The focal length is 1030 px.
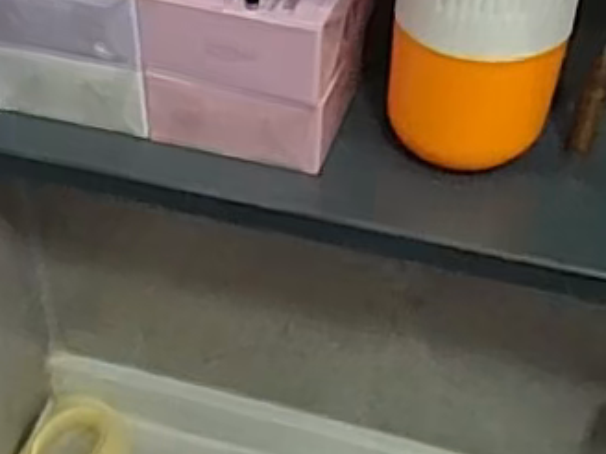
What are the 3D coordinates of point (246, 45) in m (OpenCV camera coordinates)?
(-0.023, -0.071, 0.409)

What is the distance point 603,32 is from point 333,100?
0.127 meters

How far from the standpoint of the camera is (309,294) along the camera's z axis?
64.2 cm

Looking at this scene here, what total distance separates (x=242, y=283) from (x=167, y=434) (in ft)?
0.508

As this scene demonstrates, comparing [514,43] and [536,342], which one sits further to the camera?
[536,342]

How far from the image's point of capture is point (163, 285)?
672mm

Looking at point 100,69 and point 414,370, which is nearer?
point 100,69

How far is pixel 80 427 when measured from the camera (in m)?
0.726

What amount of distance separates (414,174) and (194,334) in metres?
0.287

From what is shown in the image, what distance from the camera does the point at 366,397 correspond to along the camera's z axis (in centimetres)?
68.9

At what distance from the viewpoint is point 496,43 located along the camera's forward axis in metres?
0.390

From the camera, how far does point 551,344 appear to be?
0.617m

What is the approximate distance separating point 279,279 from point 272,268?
0.48 inches

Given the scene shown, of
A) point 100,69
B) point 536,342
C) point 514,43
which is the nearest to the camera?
point 514,43

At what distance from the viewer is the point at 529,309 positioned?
603 millimetres

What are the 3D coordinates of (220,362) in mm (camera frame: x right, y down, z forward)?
(-57, 94, 706)

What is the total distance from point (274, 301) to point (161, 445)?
6.20 inches

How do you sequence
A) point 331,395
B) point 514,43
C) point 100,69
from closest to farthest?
point 514,43 < point 100,69 < point 331,395

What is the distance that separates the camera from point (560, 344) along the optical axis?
2.013 feet

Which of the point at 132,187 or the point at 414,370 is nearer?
the point at 132,187

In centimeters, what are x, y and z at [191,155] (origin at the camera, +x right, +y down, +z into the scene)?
(-5.0, -3.1, 45.7)

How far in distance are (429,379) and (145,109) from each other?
1.000ft

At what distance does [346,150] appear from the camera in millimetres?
452
